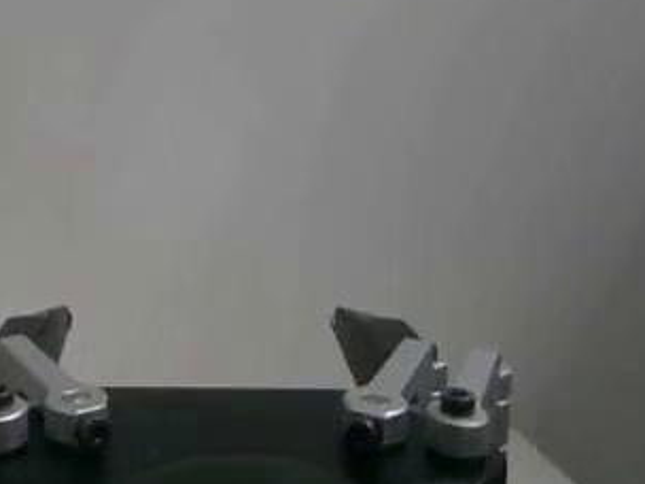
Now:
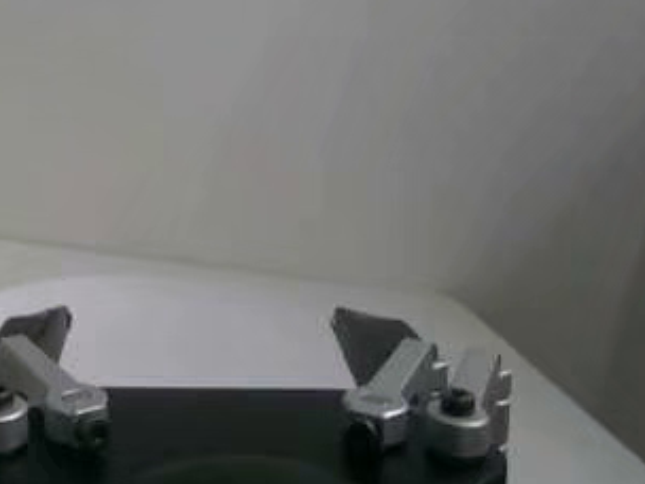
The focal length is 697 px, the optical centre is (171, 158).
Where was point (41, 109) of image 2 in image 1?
[12, 265]
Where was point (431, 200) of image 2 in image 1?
[449, 306]
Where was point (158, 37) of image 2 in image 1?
[123, 173]
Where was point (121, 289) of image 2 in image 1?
hidden
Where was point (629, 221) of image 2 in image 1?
out of view
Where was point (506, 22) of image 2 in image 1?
[492, 102]
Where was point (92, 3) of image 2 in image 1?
[50, 148]
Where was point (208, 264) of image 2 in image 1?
hidden
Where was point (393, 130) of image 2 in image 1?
[392, 235]
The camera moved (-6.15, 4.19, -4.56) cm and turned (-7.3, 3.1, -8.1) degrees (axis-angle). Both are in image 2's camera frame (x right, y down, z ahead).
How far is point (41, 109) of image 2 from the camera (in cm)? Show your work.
Same point in image 1: (12, 265)
Lens distortion: small
Without the rotation = (12, 265) rotated by (7.3, -3.1, 8.1) degrees = (-34, 150)
Shift in x = -34 − 41 = -75 px
Pixels from centre = -34 − 171 = -205 px
Depth = (focal length × move right − pixels from centre × move ahead) / shift = (697 × (-6.15) − (-205) × (-4.56)) / (-75) = (-4286.55 − 934.8) / (-75) = -5221.35 / (-75) = 69.6 cm
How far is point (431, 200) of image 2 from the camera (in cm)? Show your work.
Same point in image 1: (449, 306)
Lens distortion: small
Without the rotation = (449, 306) rotated by (7.3, -3.1, 8.1) degrees = (384, 247)
Shift in x = 384 − 431 = -47 px
Pixels from centre = 384 − 171 = 213 px
Depth = (focal length × move right − pixels from centre × move ahead) / shift = (697 × (-6.15) − 213 × (-4.56)) / (-47) = (-4286.55 − (-971.28)) / (-47) = -3315.27 / (-47) = 70.5 cm
